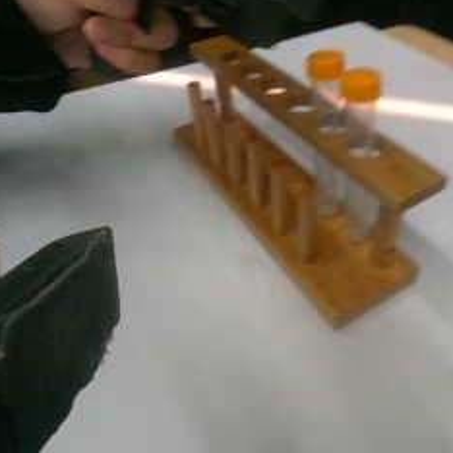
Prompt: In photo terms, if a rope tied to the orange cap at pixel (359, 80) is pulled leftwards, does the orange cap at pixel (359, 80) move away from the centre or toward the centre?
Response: Toward the centre

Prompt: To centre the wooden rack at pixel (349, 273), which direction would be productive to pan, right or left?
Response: Right

